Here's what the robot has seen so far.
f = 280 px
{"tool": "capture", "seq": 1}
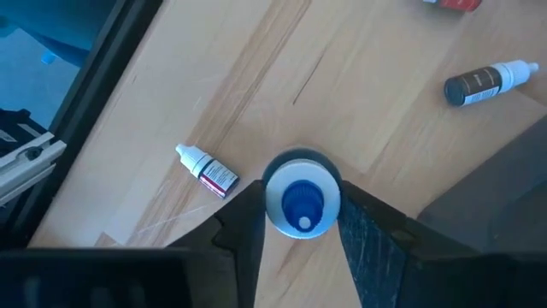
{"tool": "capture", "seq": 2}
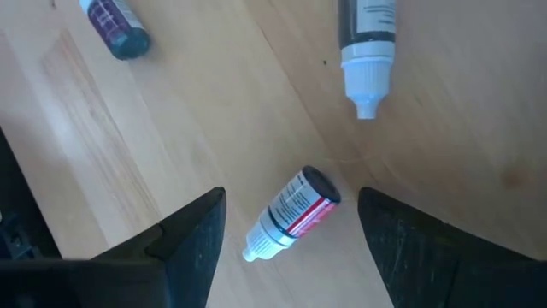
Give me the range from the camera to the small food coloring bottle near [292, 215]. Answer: 10.2cm
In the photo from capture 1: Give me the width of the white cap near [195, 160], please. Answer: 1.5cm
